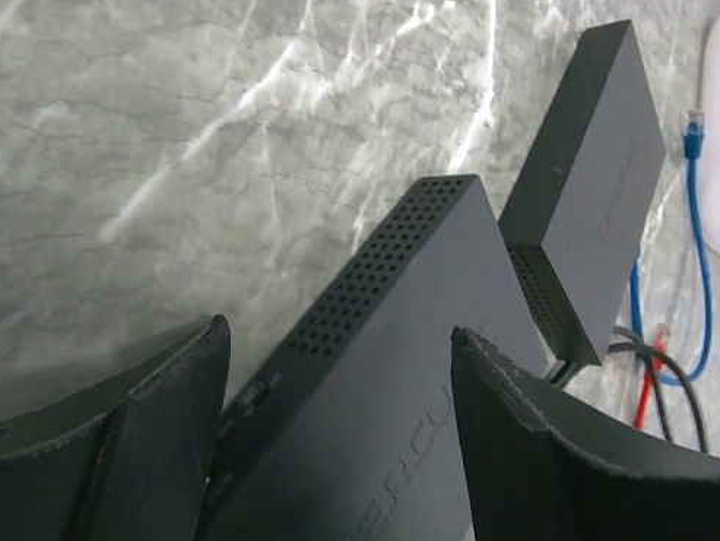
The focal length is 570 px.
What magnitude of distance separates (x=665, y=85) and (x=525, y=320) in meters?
0.313

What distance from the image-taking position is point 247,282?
0.160 m

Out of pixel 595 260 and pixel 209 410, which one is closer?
pixel 209 410

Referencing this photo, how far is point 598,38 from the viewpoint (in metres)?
0.306

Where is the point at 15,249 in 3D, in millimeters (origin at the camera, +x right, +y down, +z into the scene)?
(-71, -4, 117)

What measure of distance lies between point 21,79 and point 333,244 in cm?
9.7

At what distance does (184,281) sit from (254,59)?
0.065 meters

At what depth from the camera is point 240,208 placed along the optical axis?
0.157 meters

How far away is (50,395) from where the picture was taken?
124 mm

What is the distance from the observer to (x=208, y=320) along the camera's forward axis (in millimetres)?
152

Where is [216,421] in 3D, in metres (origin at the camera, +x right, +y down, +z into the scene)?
(-0.035, 0.036, 0.138)

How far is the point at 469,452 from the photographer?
0.125 meters

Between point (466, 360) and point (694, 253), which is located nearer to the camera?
point (466, 360)

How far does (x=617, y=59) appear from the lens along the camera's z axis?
11.39 inches

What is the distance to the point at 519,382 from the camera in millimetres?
102

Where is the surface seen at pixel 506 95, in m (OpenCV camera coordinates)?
(0.067, -0.080, 0.260)

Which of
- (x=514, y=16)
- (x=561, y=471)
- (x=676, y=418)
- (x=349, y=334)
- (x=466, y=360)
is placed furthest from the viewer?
(x=676, y=418)

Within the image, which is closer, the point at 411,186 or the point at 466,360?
the point at 466,360

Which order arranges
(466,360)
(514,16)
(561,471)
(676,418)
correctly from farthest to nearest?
1. (676,418)
2. (514,16)
3. (466,360)
4. (561,471)

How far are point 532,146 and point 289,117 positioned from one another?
153mm

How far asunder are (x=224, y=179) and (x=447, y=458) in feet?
0.385

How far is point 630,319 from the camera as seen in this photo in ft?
1.308
